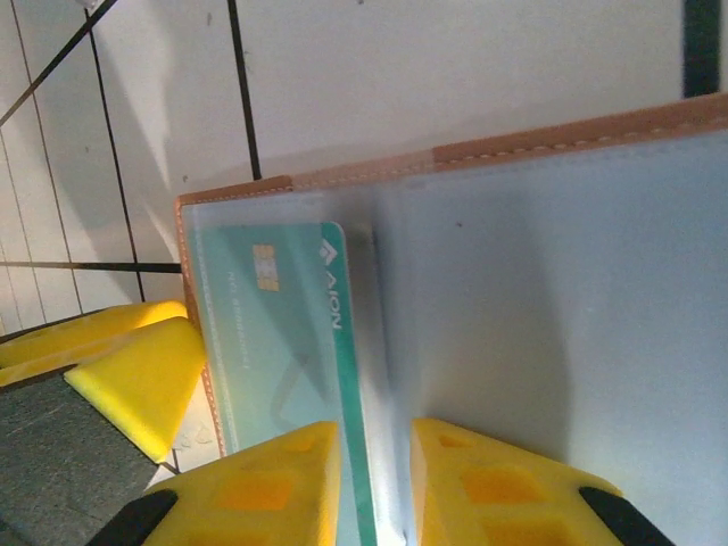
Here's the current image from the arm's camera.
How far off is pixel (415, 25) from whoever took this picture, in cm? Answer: About 8.3 centimeters
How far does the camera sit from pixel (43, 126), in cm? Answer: About 24.8 centimeters
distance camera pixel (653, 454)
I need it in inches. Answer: About 2.6 inches
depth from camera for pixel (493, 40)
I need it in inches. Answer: About 2.9 inches
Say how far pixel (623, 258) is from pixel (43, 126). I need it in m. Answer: About 0.295 meters
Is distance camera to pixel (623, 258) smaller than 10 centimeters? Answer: Yes
